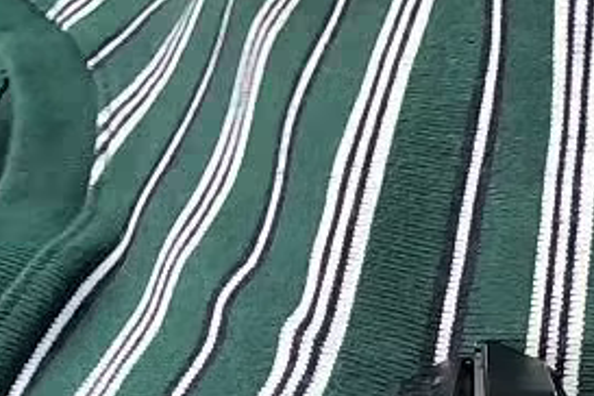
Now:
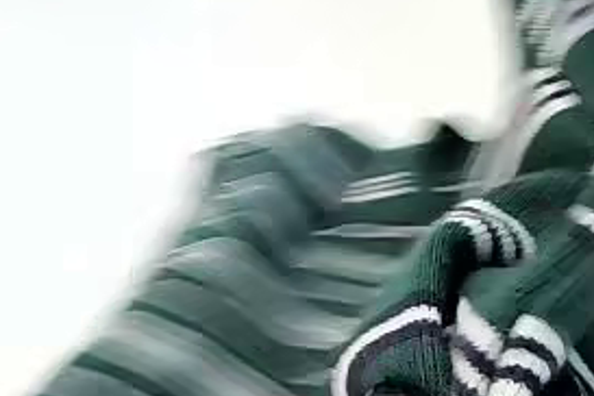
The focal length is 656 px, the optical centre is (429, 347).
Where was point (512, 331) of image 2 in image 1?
moved
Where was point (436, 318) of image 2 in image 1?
moved
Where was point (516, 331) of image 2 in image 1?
moved
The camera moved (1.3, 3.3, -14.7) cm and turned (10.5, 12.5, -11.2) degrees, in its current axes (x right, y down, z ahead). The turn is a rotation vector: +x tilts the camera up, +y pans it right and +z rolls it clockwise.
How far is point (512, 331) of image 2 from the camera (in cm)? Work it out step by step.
Match in image 1: it moved, so can't triangulate
Depth: about 7.5 cm
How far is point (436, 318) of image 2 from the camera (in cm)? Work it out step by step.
Match in image 1: it moved, so can't triangulate
Depth: about 8.1 cm
